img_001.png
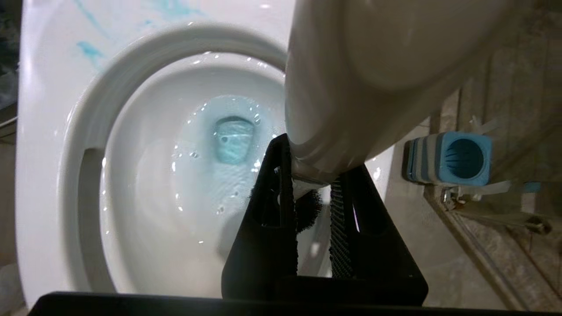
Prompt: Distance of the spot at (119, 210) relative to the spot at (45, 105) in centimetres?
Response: About 13.9 centimeters.

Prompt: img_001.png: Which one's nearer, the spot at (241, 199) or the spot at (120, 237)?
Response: The spot at (120, 237).

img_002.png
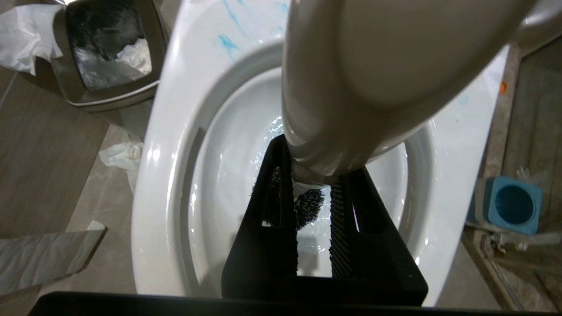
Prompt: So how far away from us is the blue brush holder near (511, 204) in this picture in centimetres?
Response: About 56.1 centimeters.

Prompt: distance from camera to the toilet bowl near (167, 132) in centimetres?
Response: About 30.8 centimeters.

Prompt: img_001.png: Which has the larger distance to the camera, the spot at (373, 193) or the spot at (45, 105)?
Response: The spot at (45, 105).

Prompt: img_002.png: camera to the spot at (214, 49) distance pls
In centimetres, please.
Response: About 32.4 centimeters.

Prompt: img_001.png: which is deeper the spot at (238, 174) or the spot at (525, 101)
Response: The spot at (525, 101).

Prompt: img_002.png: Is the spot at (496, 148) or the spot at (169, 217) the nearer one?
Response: The spot at (169, 217).

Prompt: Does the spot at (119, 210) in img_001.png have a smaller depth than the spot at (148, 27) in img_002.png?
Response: Yes.

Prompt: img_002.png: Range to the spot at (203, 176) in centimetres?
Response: About 36.9 centimeters.

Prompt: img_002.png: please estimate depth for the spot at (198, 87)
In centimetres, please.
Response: About 31.7 centimeters.

